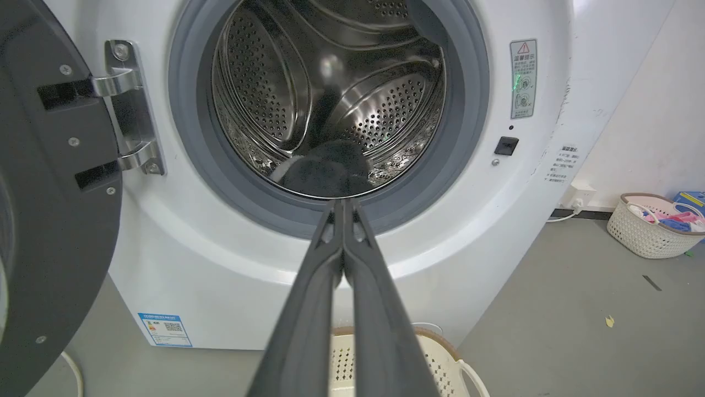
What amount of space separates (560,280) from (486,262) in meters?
0.620

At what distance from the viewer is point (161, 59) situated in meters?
0.253

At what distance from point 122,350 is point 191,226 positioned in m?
0.372

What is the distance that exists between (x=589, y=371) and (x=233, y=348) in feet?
2.558

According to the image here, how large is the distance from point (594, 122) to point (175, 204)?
50.3 cm

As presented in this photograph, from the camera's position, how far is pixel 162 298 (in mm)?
416

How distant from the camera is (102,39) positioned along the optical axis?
0.781 ft

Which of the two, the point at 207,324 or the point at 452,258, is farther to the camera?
the point at 207,324

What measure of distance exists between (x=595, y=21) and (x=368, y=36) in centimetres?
43.2

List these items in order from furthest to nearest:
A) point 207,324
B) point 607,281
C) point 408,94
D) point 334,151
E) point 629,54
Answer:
point 607,281, point 408,94, point 334,151, point 207,324, point 629,54

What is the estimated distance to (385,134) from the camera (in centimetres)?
71.1

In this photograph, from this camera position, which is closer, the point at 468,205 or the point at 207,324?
the point at 468,205

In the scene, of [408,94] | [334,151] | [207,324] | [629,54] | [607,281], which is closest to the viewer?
[629,54]

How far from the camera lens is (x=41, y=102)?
194 mm

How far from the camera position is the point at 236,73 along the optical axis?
61.7cm

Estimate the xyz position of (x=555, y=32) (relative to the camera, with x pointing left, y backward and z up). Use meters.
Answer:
(-0.200, -0.241, 0.152)

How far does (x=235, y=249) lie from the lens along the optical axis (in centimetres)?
38.8

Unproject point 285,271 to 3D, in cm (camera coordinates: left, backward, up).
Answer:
(9.1, -41.0, -12.2)

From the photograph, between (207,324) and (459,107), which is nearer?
(459,107)

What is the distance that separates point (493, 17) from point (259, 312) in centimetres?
50.0

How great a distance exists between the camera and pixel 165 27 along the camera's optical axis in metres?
0.239

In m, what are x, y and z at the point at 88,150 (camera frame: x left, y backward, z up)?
(0.225, -0.232, 0.037)

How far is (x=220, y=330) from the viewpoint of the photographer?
1.538ft
